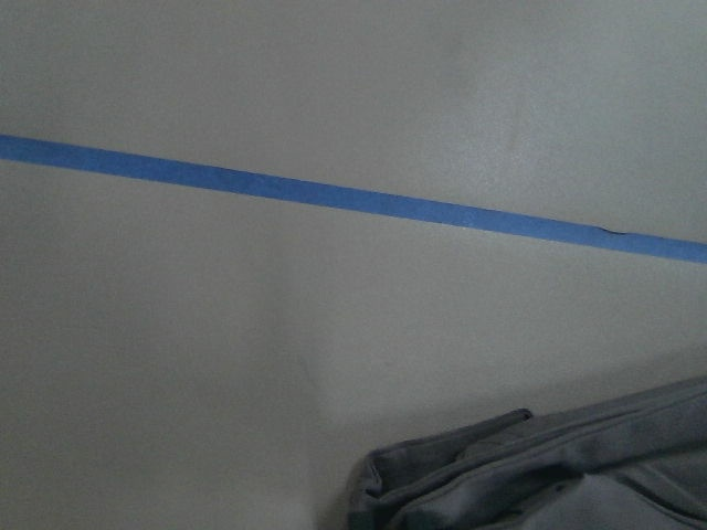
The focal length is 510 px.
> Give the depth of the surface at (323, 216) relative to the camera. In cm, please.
Its depth is about 22 cm.
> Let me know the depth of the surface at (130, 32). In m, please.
Maybe 0.22 m.
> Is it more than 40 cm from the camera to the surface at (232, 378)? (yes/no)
no
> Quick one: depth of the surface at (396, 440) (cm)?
Roughly 20 cm.
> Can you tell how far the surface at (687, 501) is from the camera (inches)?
Estimated at 8 in.
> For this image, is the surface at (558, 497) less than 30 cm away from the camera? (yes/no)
yes
